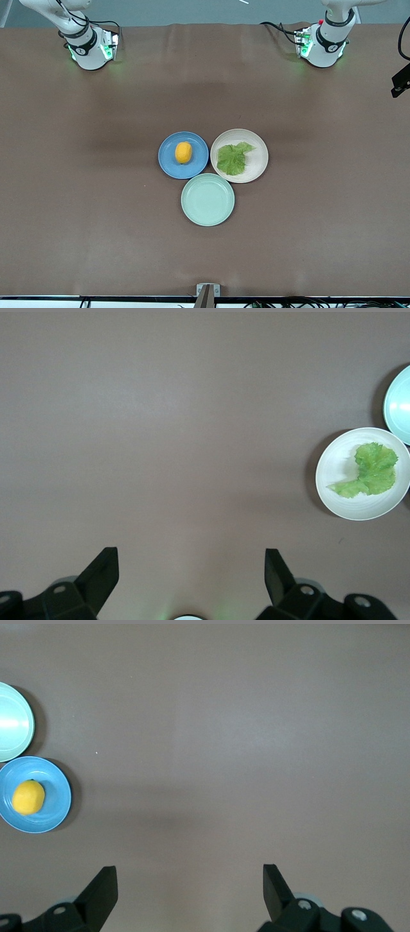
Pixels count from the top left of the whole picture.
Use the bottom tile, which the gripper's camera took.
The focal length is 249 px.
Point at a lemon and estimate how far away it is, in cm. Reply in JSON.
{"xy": [28, 797], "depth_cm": 58.5}
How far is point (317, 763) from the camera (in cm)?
63.0
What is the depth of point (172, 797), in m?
0.643
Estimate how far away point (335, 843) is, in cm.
65.3
